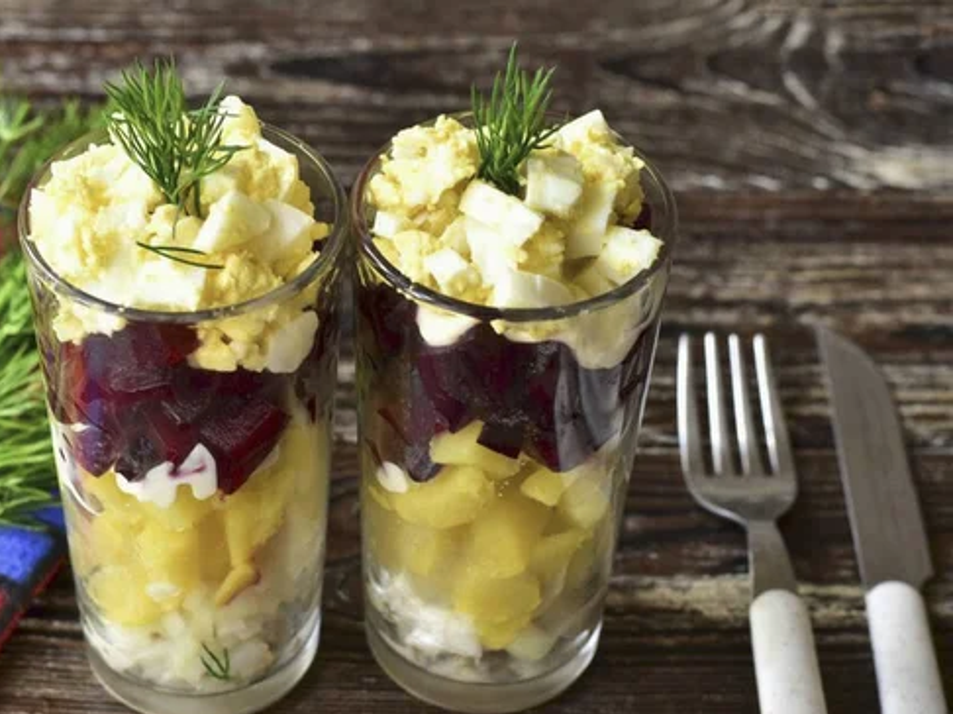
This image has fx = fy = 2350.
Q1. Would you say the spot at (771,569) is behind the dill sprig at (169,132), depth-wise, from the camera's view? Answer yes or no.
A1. yes

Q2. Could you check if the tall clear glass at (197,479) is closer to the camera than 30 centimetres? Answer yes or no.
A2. no

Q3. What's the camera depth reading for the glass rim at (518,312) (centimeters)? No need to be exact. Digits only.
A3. 47

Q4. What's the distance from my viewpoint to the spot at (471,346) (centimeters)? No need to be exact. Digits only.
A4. 48

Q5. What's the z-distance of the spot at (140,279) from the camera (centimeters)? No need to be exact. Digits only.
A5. 47

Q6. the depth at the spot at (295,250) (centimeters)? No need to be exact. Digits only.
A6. 48

